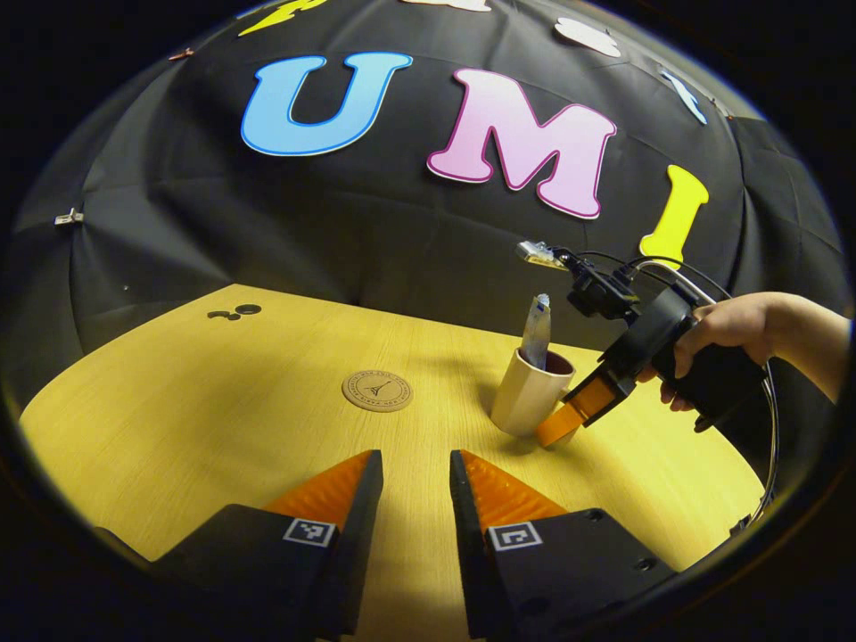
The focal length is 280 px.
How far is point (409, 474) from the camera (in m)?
0.231
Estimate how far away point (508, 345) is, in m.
0.604
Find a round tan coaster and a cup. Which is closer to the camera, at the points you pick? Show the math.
Round tan coaster: pixel (377, 390), depth ≈ 35.2 cm
Cup: pixel (532, 389), depth ≈ 29.1 cm
Comparison: 29.1 < 35.2
Answer: cup
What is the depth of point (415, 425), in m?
0.303
